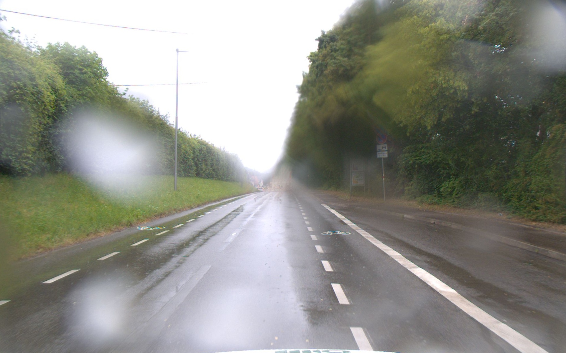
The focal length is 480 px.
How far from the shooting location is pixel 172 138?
32.1 m

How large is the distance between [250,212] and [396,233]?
8.22m

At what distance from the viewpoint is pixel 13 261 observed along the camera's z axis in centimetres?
822

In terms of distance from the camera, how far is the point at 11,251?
8539mm

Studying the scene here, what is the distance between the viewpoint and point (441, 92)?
15213mm

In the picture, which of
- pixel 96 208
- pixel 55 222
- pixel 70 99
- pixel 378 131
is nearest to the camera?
pixel 55 222

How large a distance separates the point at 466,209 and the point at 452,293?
12.4m

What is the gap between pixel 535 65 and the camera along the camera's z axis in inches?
546

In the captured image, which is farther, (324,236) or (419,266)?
(324,236)

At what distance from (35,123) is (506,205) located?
15118 mm

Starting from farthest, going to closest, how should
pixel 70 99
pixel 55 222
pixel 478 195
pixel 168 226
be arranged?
pixel 168 226
pixel 478 195
pixel 70 99
pixel 55 222

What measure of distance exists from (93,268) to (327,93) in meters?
16.1

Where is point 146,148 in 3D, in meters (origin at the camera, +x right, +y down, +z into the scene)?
(-7.58, -1.31, 25.50)

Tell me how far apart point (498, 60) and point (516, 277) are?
7456 millimetres

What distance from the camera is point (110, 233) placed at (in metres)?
12.6

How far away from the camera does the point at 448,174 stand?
21.4m

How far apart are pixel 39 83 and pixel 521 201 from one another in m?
14.2

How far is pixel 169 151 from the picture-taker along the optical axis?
3061 centimetres

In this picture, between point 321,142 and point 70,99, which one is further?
point 321,142

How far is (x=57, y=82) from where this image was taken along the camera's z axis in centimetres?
1499

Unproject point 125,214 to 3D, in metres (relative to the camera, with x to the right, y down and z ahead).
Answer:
(-5.03, 1.20, 14.80)

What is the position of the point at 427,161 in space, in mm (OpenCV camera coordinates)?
(6281, -545, 21340)

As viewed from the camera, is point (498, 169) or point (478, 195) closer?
point (498, 169)
